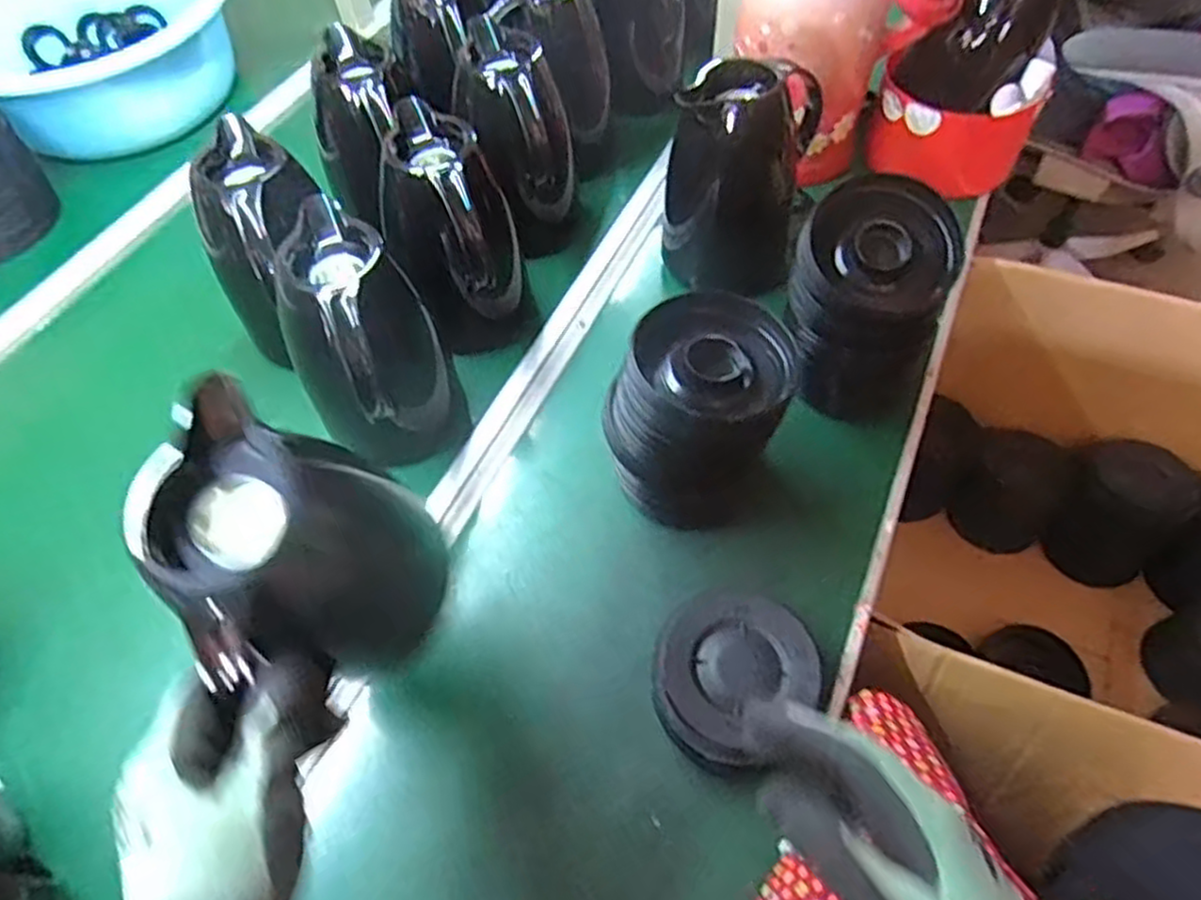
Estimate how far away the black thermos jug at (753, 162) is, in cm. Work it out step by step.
Edge pixels: (753, 59), (728, 290)
True span ≈ 22.7 cm
Span in the image = √((753 − 728)² + (290 − 59)²) = 232 px
Focal length ≈ 740 px
Depth = focal length × true span / span in the image = 740 × 22.7 / 232 = 72.4 cm
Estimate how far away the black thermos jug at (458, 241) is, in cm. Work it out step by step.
Edge pixels: (395, 103), (512, 344)
True span ≈ 25.1 cm
Span in the image = √((512 − 395)² + (344 − 103)²) = 268 px
Depth = focal length × true span / span in the image = 740 × 25.1 / 268 = 69.3 cm
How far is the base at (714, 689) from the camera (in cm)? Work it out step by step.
Edge pixels: (733, 591), (733, 775)
True span ≈ 13.3 cm
Span in the image = 775 − 591 = 184 px
Depth = focal length × true span / span in the image = 740 × 13.3 / 184 = 53.5 cm
